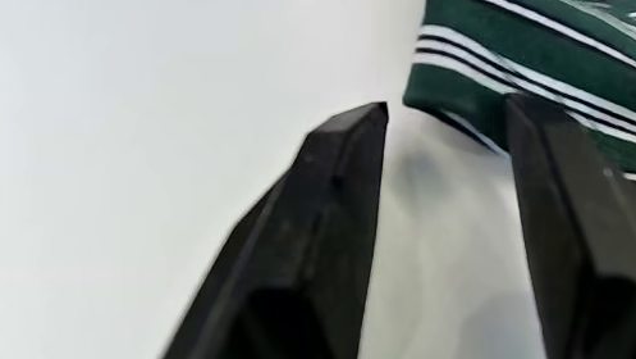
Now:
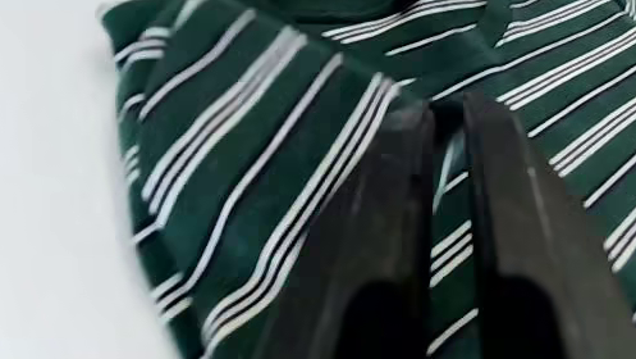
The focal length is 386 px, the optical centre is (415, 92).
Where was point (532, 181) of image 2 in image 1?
on the gripper
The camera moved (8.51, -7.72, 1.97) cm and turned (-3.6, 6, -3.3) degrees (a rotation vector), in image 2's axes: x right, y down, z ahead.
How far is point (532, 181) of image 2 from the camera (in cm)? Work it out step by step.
Same point in image 1: it moves with the camera, so can't triangulate
Depth ≈ 6.5 cm
